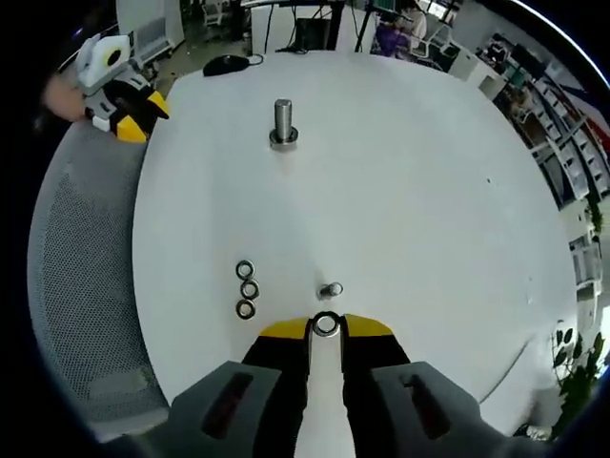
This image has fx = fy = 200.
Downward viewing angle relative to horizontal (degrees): 69 degrees
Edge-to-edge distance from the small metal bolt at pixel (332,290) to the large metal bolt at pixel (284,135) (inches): 6.5 inches
